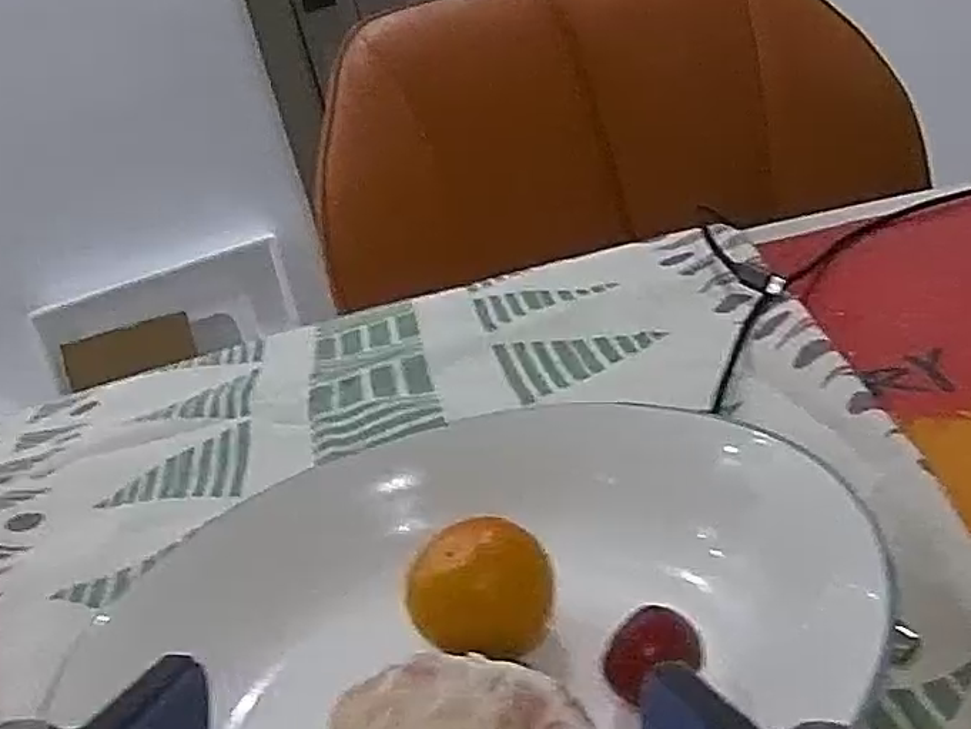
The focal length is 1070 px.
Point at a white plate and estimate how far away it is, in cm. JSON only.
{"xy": [677, 508], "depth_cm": 28.5}
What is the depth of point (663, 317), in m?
0.466
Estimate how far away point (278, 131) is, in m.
1.726
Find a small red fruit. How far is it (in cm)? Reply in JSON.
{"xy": [655, 638], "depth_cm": 23.7}
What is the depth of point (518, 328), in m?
0.493
